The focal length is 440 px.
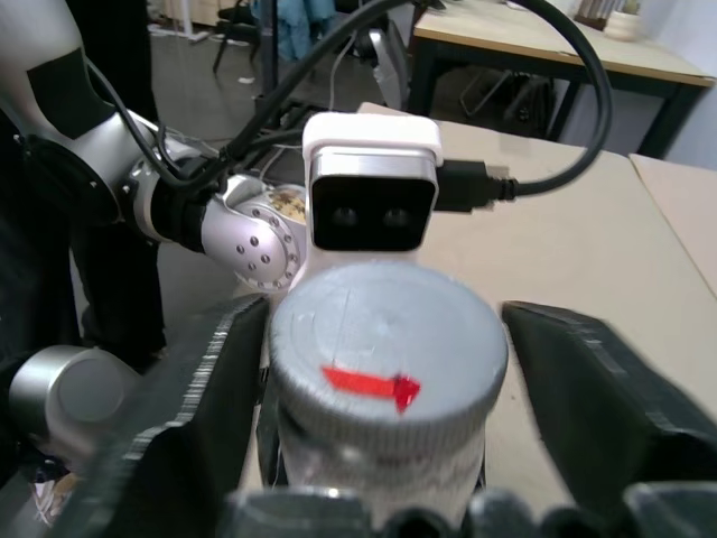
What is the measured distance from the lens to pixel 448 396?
71 millimetres

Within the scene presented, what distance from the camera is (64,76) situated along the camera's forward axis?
0.814 ft

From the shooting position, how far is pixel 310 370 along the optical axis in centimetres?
7.3

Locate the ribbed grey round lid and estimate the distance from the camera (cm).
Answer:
(387, 336), 7.8 cm

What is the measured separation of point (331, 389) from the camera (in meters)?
0.07

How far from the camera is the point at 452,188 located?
0.16m

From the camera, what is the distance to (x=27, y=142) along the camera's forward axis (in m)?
0.25

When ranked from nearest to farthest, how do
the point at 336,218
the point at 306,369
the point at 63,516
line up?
the point at 63,516, the point at 306,369, the point at 336,218

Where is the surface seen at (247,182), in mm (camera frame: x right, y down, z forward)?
(-63, -49, 266)

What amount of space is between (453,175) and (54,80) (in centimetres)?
23.1

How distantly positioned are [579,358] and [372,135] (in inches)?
3.60

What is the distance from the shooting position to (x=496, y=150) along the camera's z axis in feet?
2.06

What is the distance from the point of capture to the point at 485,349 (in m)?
0.08

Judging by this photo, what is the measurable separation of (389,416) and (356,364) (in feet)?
0.03

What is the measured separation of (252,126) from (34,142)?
162 mm

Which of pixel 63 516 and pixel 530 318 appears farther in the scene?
pixel 530 318

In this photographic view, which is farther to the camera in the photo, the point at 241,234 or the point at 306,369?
the point at 241,234

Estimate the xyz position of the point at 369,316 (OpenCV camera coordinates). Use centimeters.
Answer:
(0.3, 1.0, 8.2)
